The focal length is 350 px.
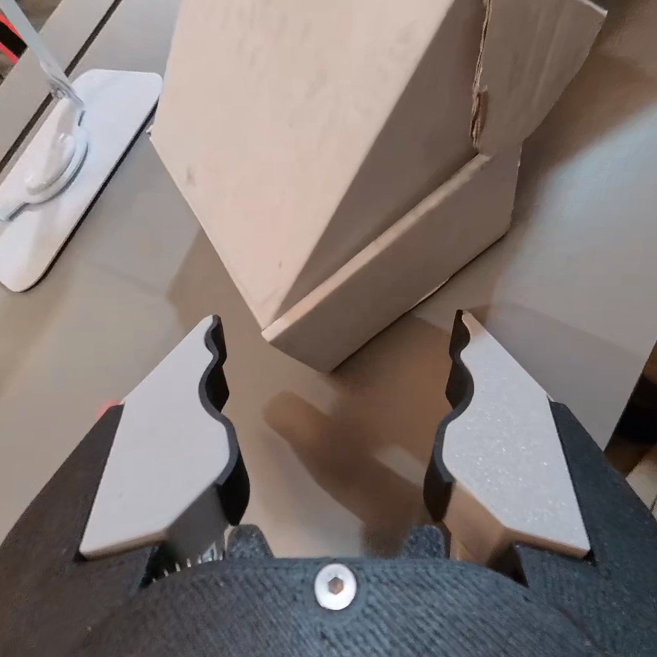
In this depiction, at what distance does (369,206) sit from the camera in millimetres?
104

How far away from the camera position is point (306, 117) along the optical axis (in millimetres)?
107

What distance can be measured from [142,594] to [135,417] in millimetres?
44

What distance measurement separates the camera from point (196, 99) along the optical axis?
0.153m

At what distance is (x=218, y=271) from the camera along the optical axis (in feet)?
0.720

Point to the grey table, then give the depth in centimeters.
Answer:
[39,383], 25.1 centimeters

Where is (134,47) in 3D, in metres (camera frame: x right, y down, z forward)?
(-0.194, -0.280, 0.379)

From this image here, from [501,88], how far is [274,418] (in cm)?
14.8

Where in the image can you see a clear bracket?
(39, 56)

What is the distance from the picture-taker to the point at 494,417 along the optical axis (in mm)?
82

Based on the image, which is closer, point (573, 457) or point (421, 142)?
point (573, 457)

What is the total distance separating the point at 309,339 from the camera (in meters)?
0.130

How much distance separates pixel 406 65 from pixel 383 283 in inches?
2.48

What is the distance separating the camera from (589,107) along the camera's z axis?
16.1cm

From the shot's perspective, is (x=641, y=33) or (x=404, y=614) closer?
(x=404, y=614)

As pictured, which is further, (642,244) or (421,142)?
(642,244)

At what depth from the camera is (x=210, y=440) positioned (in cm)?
7.7

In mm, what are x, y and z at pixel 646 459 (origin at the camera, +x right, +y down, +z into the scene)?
(193, 80, 199)

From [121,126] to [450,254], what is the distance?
1.082ft
